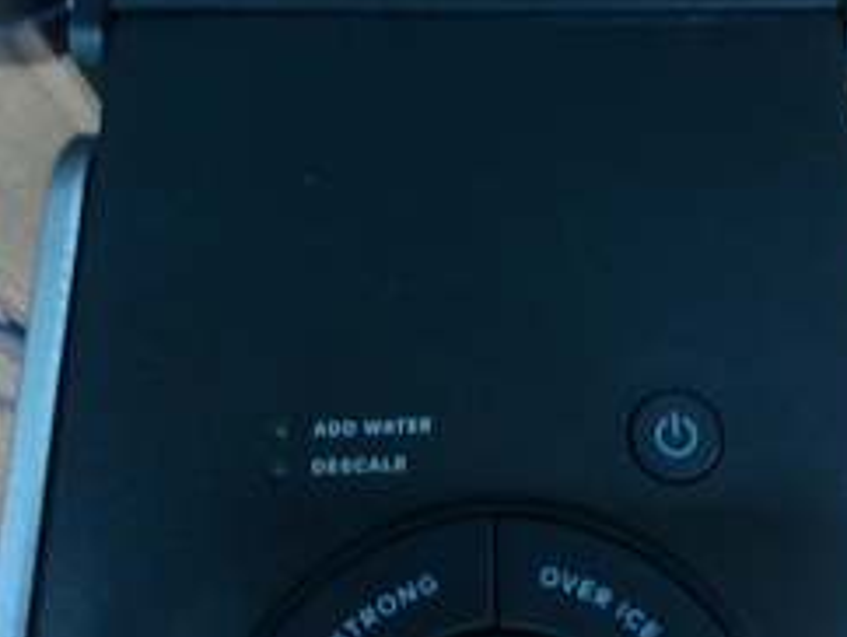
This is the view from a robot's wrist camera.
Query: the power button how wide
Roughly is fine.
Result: 0.01 m
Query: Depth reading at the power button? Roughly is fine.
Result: 0.14 m
